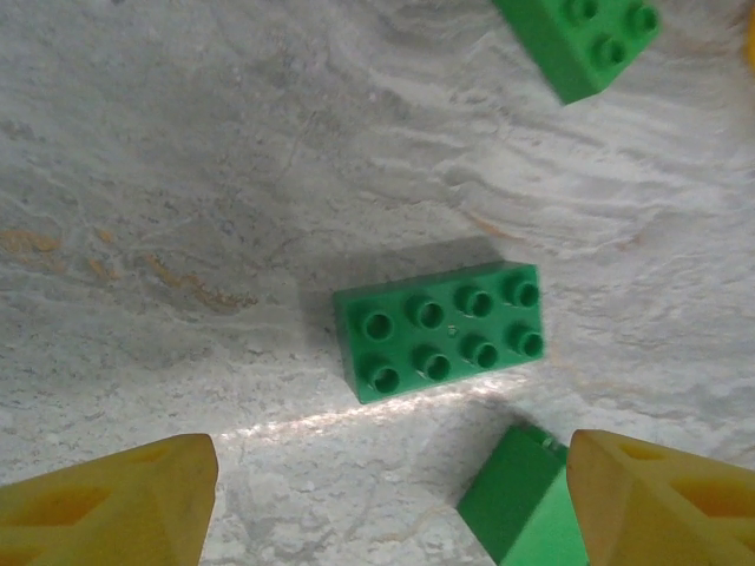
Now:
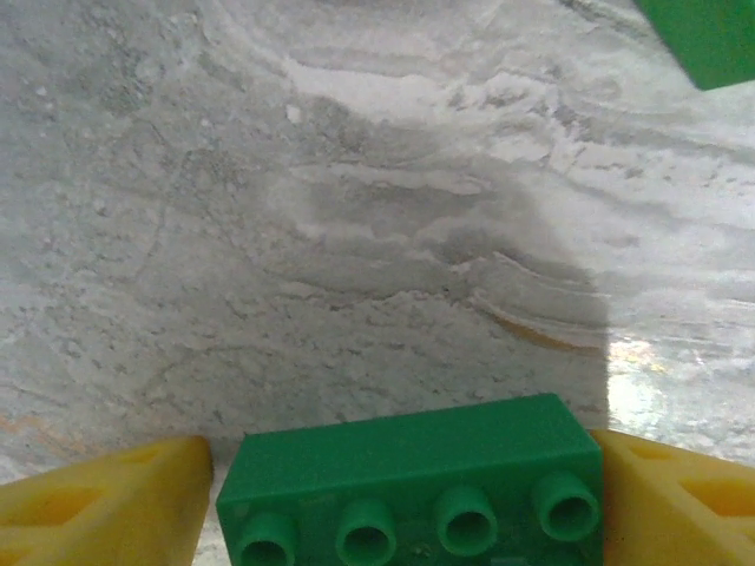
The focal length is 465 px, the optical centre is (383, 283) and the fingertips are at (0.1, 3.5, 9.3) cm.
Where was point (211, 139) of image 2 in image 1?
[327, 106]
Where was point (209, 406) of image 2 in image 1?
[309, 269]
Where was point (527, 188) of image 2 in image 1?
[487, 147]
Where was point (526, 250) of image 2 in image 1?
[488, 180]
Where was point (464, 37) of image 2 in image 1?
[457, 68]
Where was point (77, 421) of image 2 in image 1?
[222, 279]
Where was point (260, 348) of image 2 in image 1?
[343, 231]
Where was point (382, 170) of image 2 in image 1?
[416, 131]
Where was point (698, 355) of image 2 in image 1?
[572, 245]
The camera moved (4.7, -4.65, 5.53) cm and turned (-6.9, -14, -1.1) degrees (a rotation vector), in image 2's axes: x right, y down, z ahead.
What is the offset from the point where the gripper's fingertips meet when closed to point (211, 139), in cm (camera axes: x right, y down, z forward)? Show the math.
Same point in image 1: (327, 106)
Lens distortion: small
Without the rotation = (327, 106) rotated by (6.9, 14, 1.1) degrees = (446, 38)
Parallax in x = 446 - 211 = 235 px
Pixels from centre = 446 - 383 = 63 px
Depth = (focal length * move right - pixels from centre * move ahead) / parallax = (465 * 4.7 - 63 * 5.53) / 235 = (2185.5 - 348.39) / 235 = 1837.11 / 235 = 7.8 cm
Right of the camera = (x - centre x) * depth / focal length = (211 - 383) * 7.8 / 465 = -2.9 cm
Down from the camera = (y - centre y) * depth / focal length = (139 - 283) * 7.8 / 465 = -2.4 cm
Offset = (right, down, depth) - fingertips = (-2.9, -2.4, 7.8) - (0.1, 3.5, 9.3) = (-3.0, -5.9, -1.5) cm
Between the fingers? no
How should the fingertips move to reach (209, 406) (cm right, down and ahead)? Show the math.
Same point in image 1: (309, 269)
Lens distortion: small
Without the rotation = (309, 269) rotated by (6.9, 14, 1.1) degrees = (424, 212)
Parallax in x = 424 - 209 = 215 px
Pixels from centre = 424 - 383 = 41 px
Depth = (focal length * move right - pixels from centre * move ahead) / parallax = (465 * 4.7 - 41 * 5.53) / 215 = (2185.5 - 226.73) / 215 = 1958.77 / 215 = 9.1 cm
Right of the camera = (x - centre x) * depth / focal length = (209 - 383) * 9.1 / 465 = -3.4 cm
Down from the camera = (y - centre y) * depth / focal length = (406 - 283) * 9.1 / 465 = 2.4 cm
Offset = (right, down, depth) - fingertips = (-3.4, 2.4, 9.1) - (0.1, 3.5, 9.3) = (-3.5, -1.1, -0.2) cm
Between the fingers? maybe
